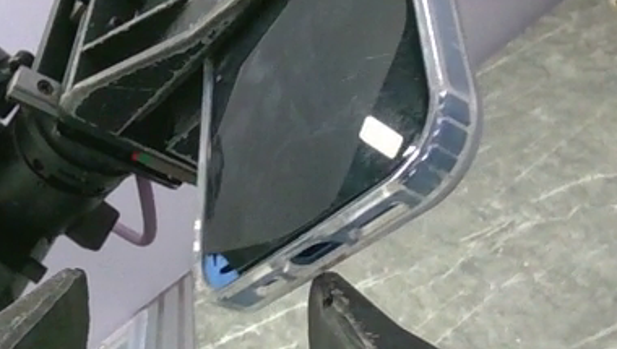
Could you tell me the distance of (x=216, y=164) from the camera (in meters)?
0.169

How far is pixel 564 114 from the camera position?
55.1cm

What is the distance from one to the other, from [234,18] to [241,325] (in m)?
0.471

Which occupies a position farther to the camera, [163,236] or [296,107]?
[163,236]

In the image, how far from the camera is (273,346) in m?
0.562

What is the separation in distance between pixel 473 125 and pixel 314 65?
45mm

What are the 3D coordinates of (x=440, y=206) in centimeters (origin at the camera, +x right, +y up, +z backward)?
(10.0, -2.6, -56.1)

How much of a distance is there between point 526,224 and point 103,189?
0.983 feet

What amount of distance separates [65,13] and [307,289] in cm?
38.1

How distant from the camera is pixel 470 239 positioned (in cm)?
51.0

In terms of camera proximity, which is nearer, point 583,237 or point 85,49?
point 85,49

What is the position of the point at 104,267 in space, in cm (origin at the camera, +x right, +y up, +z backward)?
(-22.4, -10.1, -75.0)

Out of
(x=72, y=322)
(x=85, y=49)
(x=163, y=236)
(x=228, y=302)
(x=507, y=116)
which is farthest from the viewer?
(x=163, y=236)

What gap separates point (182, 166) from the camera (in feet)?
0.787

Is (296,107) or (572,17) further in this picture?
(572,17)

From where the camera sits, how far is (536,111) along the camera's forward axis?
1.891 feet

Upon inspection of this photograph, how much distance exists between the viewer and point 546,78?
1.978 ft

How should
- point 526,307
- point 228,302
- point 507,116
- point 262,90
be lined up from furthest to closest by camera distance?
1. point 507,116
2. point 526,307
3. point 262,90
4. point 228,302

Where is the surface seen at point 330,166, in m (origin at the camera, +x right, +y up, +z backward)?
(0.004, 0.001, -0.130)

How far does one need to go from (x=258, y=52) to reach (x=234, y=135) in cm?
2.2

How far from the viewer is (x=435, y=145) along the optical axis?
112mm

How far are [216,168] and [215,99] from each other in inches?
0.94

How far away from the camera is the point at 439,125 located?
11.3 centimetres
